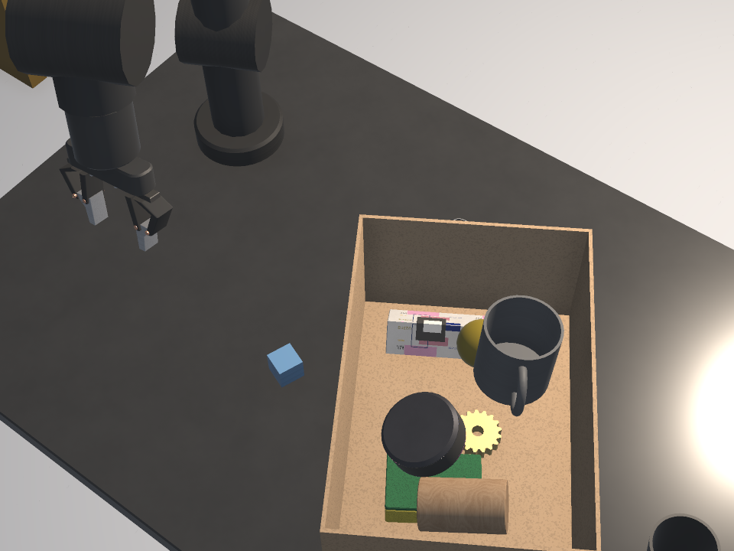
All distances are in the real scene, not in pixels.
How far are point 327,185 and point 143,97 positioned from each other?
31.6cm

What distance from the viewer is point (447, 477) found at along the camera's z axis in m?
1.175

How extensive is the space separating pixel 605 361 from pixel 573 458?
151 mm

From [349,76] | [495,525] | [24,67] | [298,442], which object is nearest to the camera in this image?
[24,67]

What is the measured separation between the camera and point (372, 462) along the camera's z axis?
1.280 meters

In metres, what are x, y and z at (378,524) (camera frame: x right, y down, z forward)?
(0.012, 0.272, 1.237)

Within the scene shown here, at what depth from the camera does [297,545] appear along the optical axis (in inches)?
48.32

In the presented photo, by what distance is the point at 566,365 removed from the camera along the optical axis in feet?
4.430

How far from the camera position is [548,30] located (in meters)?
2.624

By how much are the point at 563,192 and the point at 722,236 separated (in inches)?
34.73

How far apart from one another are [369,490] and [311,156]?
1.656ft

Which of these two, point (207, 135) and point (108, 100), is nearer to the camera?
point (108, 100)

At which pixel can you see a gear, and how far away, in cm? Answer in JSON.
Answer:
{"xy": [487, 432], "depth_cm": 128.4}

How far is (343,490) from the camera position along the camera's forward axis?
4.137 feet

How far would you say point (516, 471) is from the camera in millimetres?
1271

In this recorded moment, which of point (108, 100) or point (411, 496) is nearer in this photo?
point (108, 100)

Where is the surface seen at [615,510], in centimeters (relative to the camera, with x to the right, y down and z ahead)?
(27.4, 25.8, 124.5)

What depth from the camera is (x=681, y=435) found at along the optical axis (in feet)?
4.255

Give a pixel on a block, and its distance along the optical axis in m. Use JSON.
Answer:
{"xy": [285, 365], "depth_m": 1.324}
